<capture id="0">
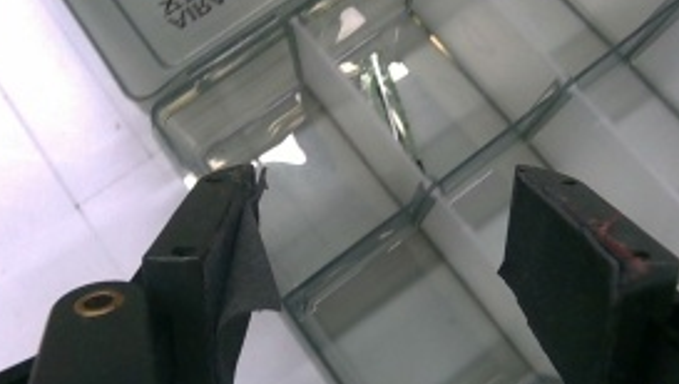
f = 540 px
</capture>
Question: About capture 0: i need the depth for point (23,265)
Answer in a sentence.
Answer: Point (23,265) is at a depth of 180mm.

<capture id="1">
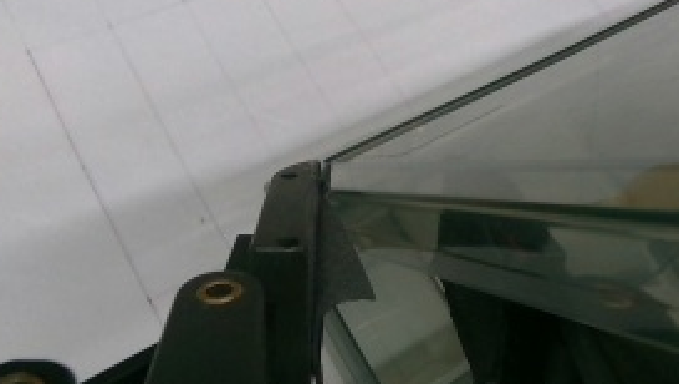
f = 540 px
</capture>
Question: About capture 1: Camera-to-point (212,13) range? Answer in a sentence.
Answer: Relative to the camera, point (212,13) sits at a depth of 216mm.

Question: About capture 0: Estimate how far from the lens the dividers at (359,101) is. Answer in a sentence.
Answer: The dividers at (359,101) appears at a camera distance of 151mm.

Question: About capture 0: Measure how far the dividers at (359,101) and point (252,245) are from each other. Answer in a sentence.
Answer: distance from the dividers at (359,101) to point (252,245) is roughly 70mm

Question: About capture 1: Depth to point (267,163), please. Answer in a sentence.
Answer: The range from the camera to point (267,163) is 200mm.

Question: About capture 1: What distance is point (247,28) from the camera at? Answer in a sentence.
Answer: Looking through the camera, point (247,28) is about 217mm away.

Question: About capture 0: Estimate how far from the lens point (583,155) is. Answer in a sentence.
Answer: Looking through the camera, point (583,155) is about 163mm away.

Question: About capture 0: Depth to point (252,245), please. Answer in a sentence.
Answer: The distance between the lens and point (252,245) is 94mm.

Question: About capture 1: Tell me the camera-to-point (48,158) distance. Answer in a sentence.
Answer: Along the camera's viewing axis, point (48,158) is 183mm out.

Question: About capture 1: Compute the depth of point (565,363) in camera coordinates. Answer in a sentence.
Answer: The depth of point (565,363) is 67mm.

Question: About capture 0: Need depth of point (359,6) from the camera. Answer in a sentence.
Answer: The camera is separated from point (359,6) by 199mm.

